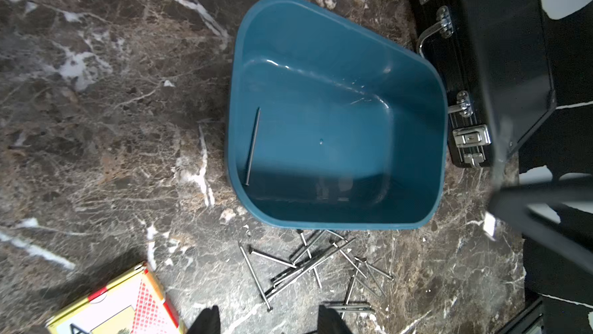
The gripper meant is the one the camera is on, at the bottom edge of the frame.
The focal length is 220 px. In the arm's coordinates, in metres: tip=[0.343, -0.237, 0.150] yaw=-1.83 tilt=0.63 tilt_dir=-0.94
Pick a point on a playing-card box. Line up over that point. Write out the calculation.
Playing-card box: pixel (118, 332)
Where the gripper would land: (212, 249)
Error right in the picture ≈ -0.072 m
Error up in the picture ≈ -0.048 m
Picture right, in the arm's axes = (cos(yaw), sin(yaw)) = (cos(-1.83), sin(-1.83)) = (-0.256, -0.967)
Picture up, in the arm's axes = (-sin(yaw), cos(yaw)) = (0.967, -0.256)
Move = error right * picture right + error up * picture up = -0.072 * (-0.256, -0.967) + (-0.048) * (0.967, -0.256) = (-0.028, 0.082) m
Goal = tip + move = (0.343, -0.237) + (-0.028, 0.082) = (0.315, -0.155) m
Distance to move = sqrt((-0.028)^2 + 0.082^2) = 0.087 m
Lined up already (within 0.02 m)? 0.087 >= 0.02, so no
